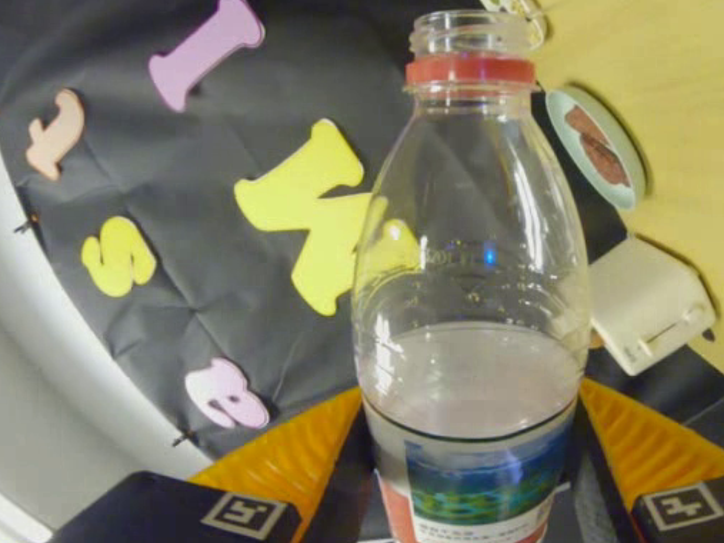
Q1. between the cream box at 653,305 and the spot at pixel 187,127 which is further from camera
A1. spot at pixel 187,127

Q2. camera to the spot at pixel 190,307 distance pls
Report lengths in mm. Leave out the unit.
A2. 1166

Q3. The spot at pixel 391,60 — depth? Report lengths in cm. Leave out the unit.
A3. 76.5

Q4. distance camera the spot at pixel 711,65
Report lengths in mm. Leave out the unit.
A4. 243

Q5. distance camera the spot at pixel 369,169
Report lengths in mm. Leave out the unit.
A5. 857

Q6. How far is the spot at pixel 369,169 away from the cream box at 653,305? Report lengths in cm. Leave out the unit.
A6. 56.8

